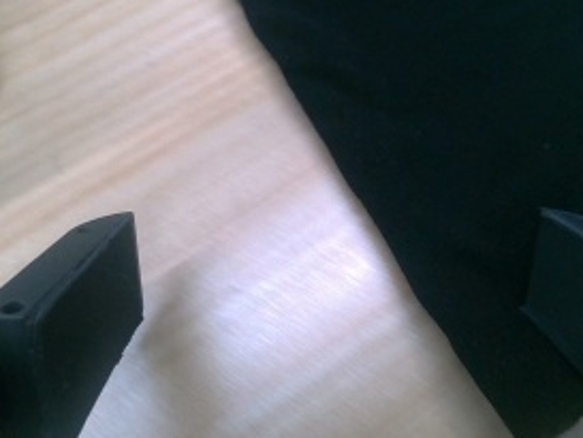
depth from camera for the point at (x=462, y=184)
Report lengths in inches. 3.9 inches
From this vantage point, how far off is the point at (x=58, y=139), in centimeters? 13.0 centimeters
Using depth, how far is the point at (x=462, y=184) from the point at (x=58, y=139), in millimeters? 109 millimeters
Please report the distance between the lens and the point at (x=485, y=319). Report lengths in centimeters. 8.9 centimeters
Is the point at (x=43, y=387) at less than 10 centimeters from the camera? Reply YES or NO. YES
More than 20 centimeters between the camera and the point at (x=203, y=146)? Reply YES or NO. NO
